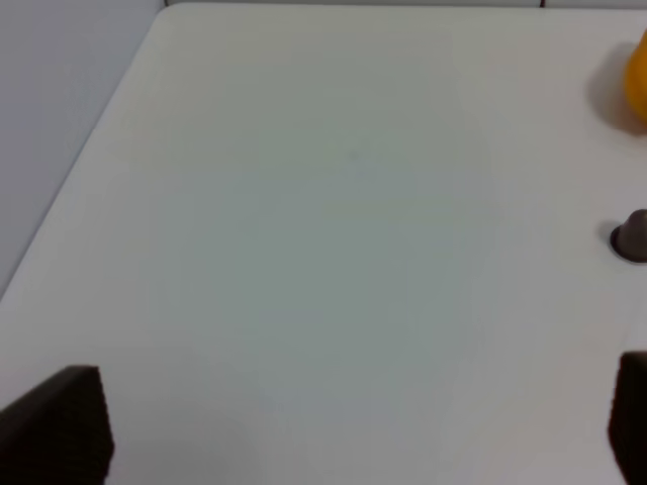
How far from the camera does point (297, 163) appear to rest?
493 mm

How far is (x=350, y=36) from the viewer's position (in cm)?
60.7

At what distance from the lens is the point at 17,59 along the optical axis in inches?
17.28

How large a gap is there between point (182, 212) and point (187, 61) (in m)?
0.20

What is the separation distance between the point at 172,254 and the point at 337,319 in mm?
131

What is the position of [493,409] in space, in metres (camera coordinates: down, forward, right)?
(0.096, 0.348, 0.096)

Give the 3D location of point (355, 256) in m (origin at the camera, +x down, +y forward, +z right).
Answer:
(0.012, 0.427, 0.023)

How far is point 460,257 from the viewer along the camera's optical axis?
420 millimetres

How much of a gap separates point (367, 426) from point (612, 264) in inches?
7.80

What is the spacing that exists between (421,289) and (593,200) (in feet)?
0.49

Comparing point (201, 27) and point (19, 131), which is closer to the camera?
point (19, 131)

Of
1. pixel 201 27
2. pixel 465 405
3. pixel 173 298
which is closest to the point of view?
pixel 465 405

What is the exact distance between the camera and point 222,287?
1.365 ft

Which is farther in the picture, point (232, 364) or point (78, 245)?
point (78, 245)

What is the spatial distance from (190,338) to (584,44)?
1.462 ft

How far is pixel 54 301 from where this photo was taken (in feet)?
1.37

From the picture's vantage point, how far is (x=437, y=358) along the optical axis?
0.37 m

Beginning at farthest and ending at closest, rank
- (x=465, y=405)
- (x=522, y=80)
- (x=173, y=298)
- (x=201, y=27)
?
(x=201, y=27) > (x=522, y=80) > (x=173, y=298) > (x=465, y=405)

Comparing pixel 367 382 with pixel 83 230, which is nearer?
pixel 367 382

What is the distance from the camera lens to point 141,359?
1.260 ft

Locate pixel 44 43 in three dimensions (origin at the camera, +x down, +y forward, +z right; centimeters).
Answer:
(-14.8, 46.9, -20.9)

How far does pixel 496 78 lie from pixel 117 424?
417 millimetres

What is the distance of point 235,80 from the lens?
572 mm
